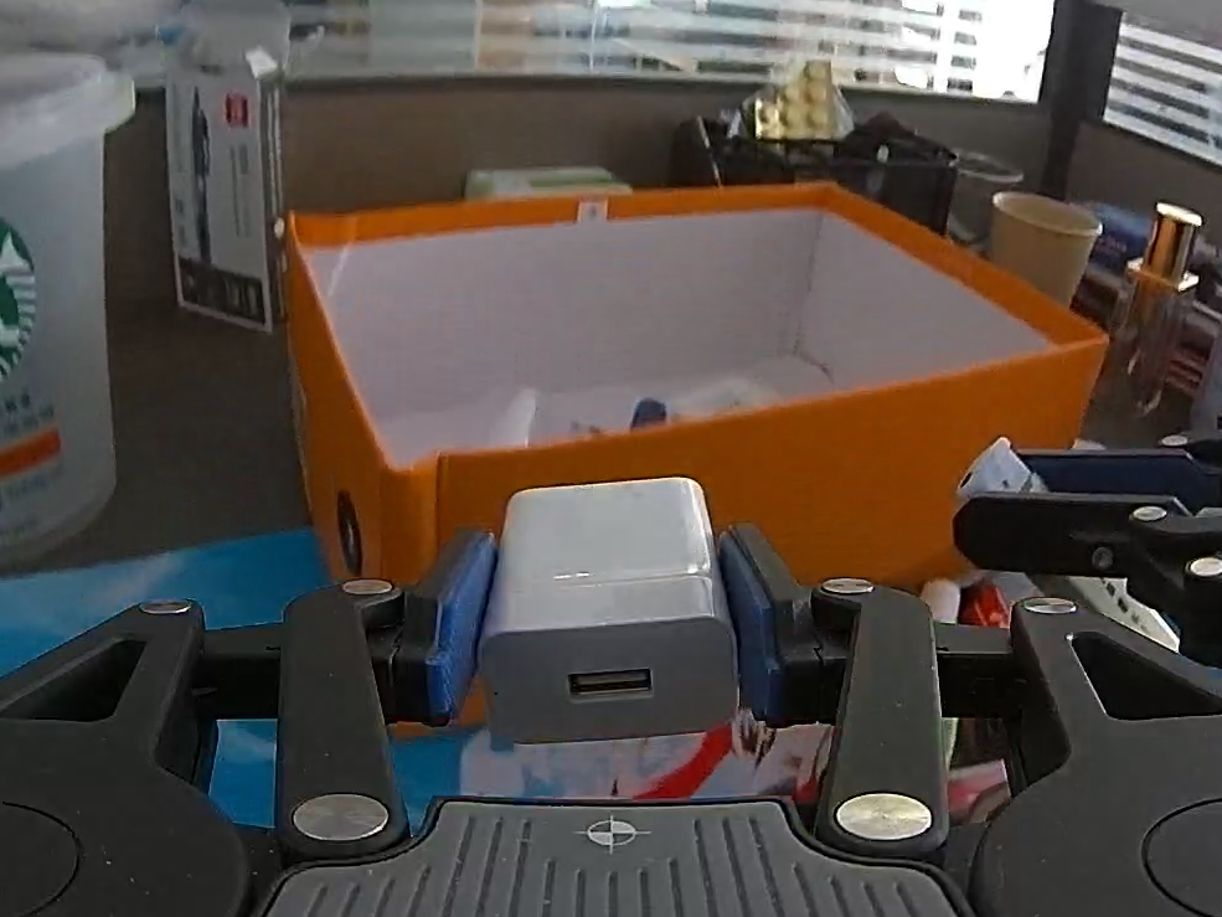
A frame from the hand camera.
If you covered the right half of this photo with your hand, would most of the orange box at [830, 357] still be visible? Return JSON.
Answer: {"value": "no"}
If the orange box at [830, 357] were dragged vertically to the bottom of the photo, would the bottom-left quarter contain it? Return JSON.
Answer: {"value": "no"}
